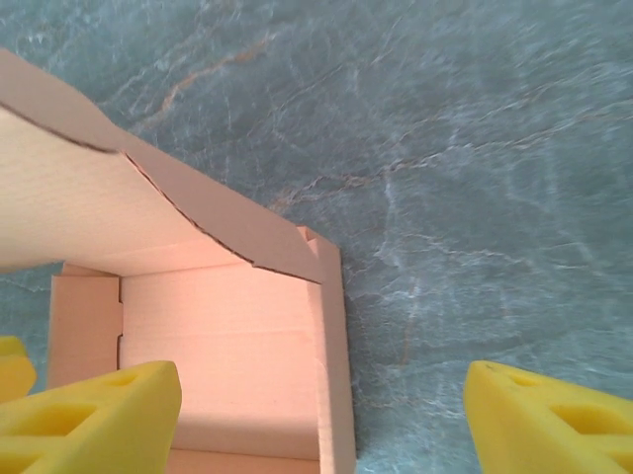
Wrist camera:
Q1. how much further does the gripper need to advance to be level with the paper box seen at <185, 274>
Tell me briefly.
A1. Roughly 12.4 cm.

Q2. If I wanted my jaws lined up with the paper box seen at <185, 274>, how far would I slide sideways? Tell me briefly.
A2. About 7.9 cm to the left.

